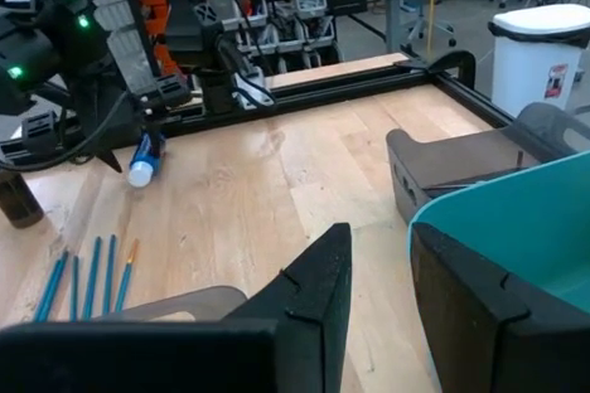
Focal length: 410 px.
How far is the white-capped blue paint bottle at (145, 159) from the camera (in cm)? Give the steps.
Physical size ≈ 6.0 cm
Edges: (139, 186), (150, 142)
Size in the image = sqrt((150 - 139)^2 + (186 - 142)^2) = 45 px
Distance from the camera = focal length * physical size / size in the image = 410 * 6.0 / 45 = 54.7 cm
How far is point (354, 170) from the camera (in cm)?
51.2
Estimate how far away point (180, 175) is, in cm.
53.7
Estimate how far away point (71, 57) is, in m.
0.397
